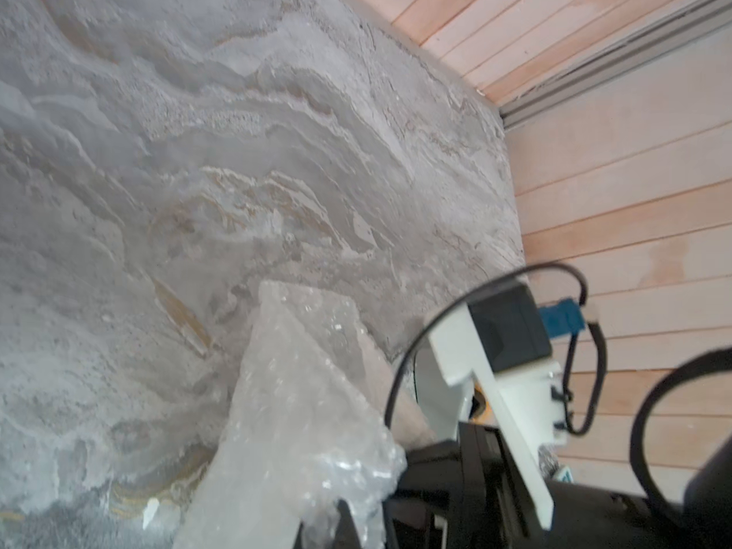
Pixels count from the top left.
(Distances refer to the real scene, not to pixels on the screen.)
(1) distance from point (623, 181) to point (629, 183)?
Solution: 0.009 metres
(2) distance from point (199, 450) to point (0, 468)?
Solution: 0.086 metres
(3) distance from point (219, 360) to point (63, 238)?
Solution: 0.099 metres
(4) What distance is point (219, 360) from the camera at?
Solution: 0.221 metres
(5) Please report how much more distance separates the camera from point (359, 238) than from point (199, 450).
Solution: 0.141 metres
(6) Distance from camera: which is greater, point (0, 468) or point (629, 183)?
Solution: point (629, 183)
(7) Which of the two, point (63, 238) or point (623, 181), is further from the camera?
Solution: point (623, 181)
